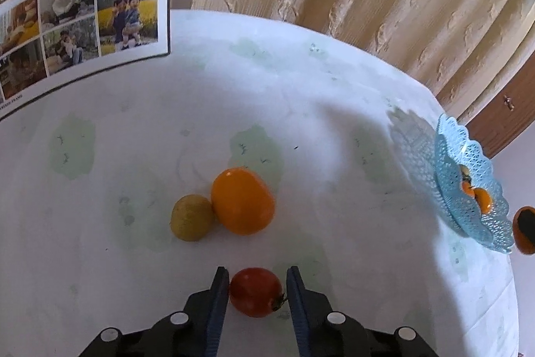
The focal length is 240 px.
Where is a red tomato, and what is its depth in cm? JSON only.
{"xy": [256, 292], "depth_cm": 11.8}
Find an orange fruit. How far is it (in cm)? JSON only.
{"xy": [242, 201], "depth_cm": 13.2}
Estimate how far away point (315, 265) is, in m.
0.156
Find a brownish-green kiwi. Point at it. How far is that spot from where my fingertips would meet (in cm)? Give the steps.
Where the fingertips would meet: at (256, 274), depth ≈ 13.1 cm
Brownish-green kiwi: at (192, 218), depth ≈ 12.7 cm
Forward = object depth - fingertip depth = 12.7 - 13.1 = -0.4 cm
Right of the fingertips ≈ -3.5 cm
Down from the fingertips ≈ -3.2 cm
Total distance = sqrt(forward^2 + right^2 + down^2) = sqrt((-0.4)^2 + (-3.5)^2 + (-3.2)^2) = 4.8 cm
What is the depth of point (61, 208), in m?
0.124
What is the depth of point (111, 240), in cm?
12.8
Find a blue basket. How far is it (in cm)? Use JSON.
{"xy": [453, 174], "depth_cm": 18.6}
